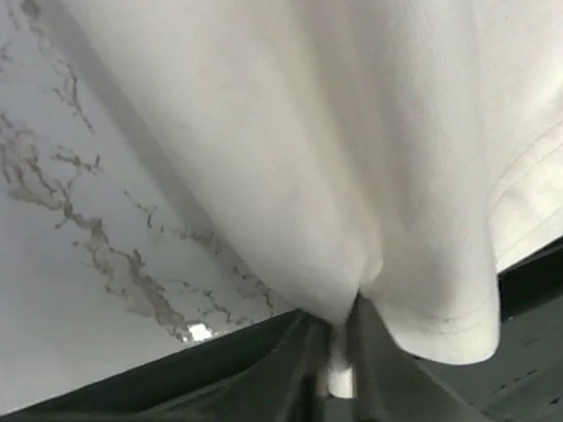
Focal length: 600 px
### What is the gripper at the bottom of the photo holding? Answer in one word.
Fabric

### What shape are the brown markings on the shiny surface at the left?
Irregular, branching lines

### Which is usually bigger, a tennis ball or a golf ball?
A tennis ball

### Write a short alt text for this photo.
A close-up of pale fabric bunched in a dark gripper over a shiny white surface with brown veins.

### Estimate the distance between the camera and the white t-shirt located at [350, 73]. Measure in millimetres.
Maybe 106 millimetres.

